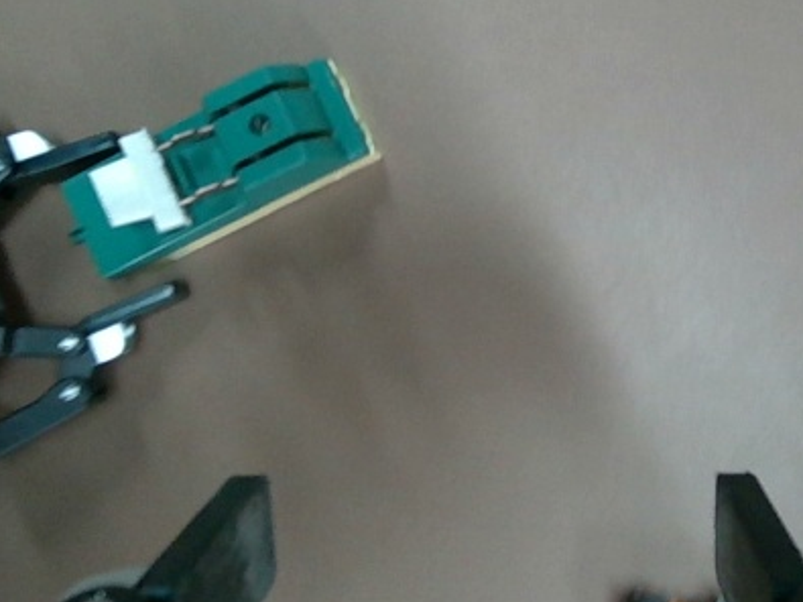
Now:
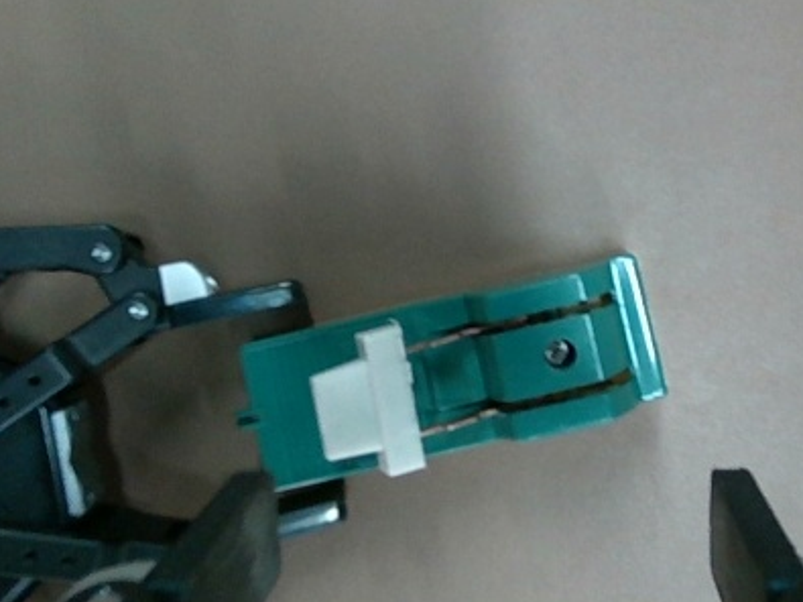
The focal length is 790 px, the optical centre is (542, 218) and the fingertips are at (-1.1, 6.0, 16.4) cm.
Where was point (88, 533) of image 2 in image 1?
out of view
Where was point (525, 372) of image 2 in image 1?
[240, 142]
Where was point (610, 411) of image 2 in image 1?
[305, 154]
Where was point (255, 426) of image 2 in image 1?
[82, 235]
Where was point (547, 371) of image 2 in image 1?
[254, 137]
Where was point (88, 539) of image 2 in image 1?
out of view
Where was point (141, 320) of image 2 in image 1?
out of view
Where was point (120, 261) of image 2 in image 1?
out of view
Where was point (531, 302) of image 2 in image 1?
[234, 92]
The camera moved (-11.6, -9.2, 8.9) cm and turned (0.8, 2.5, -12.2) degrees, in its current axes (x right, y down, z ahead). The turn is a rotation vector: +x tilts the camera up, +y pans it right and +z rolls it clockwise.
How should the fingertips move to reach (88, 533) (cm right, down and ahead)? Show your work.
Match in image 1: out of view, so can't triangulate
Depth by eye ~ 22.0 cm
Right of the camera ~ -12.8 cm
Down from the camera ~ 8.9 cm
From the fingertips = (right, down, depth) - fingertips = (-12.8, 8.9, 22.0) - (-1.1, 6.0, 16.4) = (-11.7, 2.9, 5.6) cm
Is that point where the fingertips would close? no
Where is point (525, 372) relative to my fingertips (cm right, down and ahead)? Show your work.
Match in image 1: (240, 142)
Lens distortion: small
With the camera's turn undone = (240, 142) rotated by (-0.8, -2.5, 12.2) degrees = (223, 85)
Shift in x = 223 - 525 = -302 px
Pixels from centre = 223 - 542 = -319 px
Depth = (focal length * move right - pixels from centre * move ahead) / shift = (790 * (-11.6) - (-319) * 8.9) / (-302) = (-9164 - (-2839.1)) / (-302) = -6324.9 / (-302) = 20.9 cm
Right of the camera = (x - centre x) * depth / focal length = (525 - 542) * 20.9 / 790 = -0.4 cm
Down from the camera = (y - centre y) * depth / focal length = (372 - 218) * 20.9 / 790 = 4.1 cm
From the fingertips = (right, down, depth) - fingertips = (-0.4, 4.1, 20.9) - (-1.1, 6.0, 16.4) = (0.7, -1.9, 4.5) cm
Is that point where the fingertips would close? no
